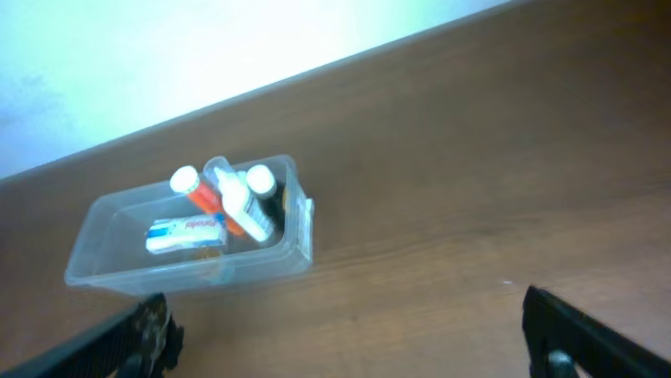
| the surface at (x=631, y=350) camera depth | 6.2cm. |
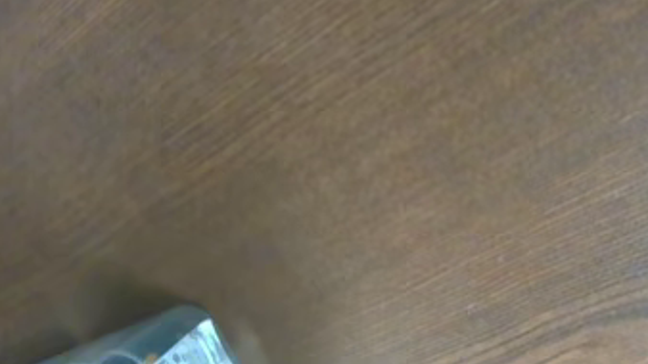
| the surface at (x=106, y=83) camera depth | 35.4cm. |
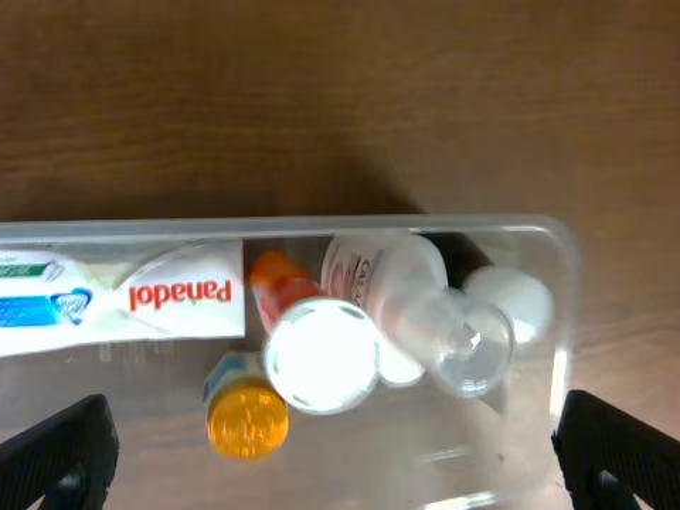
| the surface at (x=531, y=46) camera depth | 28.9cm. |
